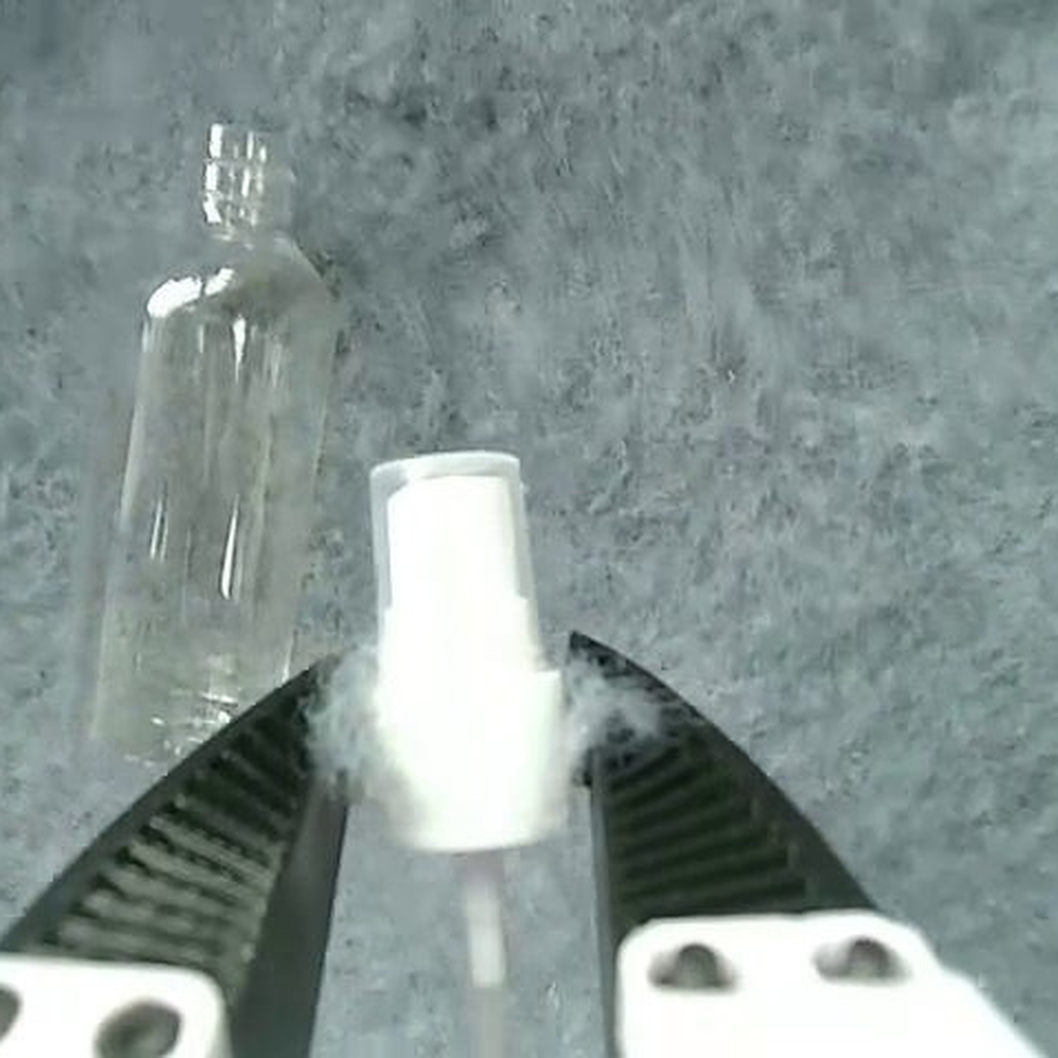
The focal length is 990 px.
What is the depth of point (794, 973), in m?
0.072
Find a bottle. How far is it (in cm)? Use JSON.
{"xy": [208, 468], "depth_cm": 20.6}
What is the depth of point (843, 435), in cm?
18.8
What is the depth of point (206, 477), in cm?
20.7
